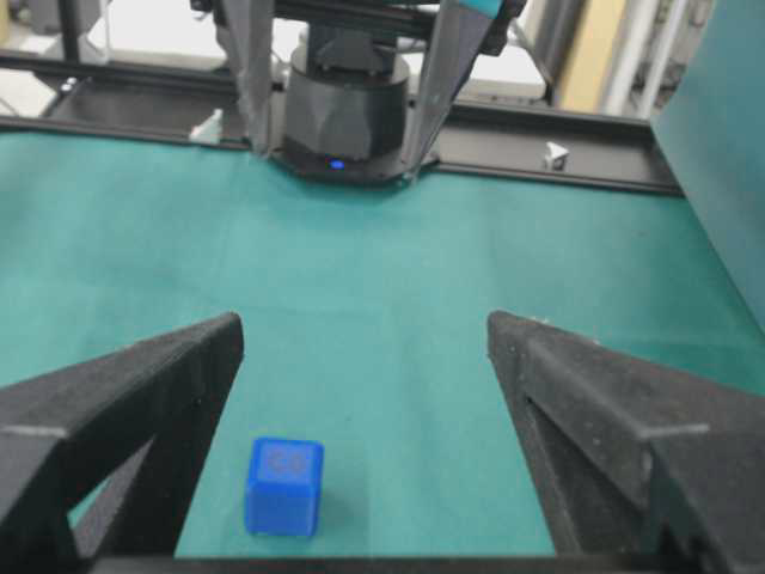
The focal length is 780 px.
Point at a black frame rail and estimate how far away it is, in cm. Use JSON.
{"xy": [574, 148], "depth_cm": 84.2}
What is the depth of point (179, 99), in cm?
82.9
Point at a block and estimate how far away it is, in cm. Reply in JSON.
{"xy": [285, 484], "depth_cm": 40.1}
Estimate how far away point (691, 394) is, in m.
0.10
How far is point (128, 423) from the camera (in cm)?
10.1
